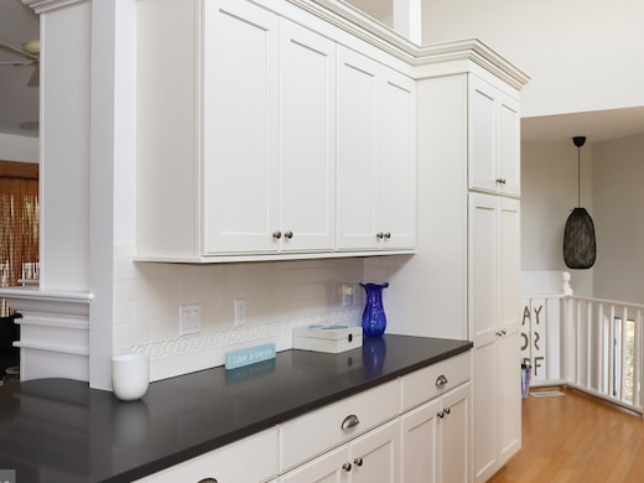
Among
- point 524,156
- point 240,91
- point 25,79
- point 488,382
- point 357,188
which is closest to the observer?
point 240,91

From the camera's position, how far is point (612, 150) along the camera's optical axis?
6514 millimetres

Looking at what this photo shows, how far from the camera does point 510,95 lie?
12.4 ft

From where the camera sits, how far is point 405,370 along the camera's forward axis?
8.65ft

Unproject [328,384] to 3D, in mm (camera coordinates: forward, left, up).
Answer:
(2300, -25, -519)

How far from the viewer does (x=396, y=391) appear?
2.59m

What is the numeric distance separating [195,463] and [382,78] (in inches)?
80.6

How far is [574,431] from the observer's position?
4.48 metres

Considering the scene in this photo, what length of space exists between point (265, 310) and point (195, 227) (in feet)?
2.93

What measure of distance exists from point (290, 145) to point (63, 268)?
3.17ft

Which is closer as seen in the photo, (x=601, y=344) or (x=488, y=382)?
(x=488, y=382)

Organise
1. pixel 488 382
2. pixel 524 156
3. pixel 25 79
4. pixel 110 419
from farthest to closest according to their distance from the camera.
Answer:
pixel 524 156
pixel 25 79
pixel 488 382
pixel 110 419

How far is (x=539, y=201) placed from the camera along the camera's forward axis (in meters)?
6.56

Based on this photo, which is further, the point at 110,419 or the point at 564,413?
the point at 564,413

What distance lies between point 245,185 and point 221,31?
52 centimetres

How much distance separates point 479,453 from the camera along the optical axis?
132 inches

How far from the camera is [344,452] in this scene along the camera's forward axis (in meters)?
2.26

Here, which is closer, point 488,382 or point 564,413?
point 488,382

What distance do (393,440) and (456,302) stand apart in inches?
36.7

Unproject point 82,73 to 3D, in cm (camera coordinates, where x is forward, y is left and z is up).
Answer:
(231, 88, 61)

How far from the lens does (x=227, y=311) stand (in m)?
2.64

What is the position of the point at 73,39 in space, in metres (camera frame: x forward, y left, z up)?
(2.33, 0.92, 0.75)

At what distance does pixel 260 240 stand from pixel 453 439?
60.3 inches
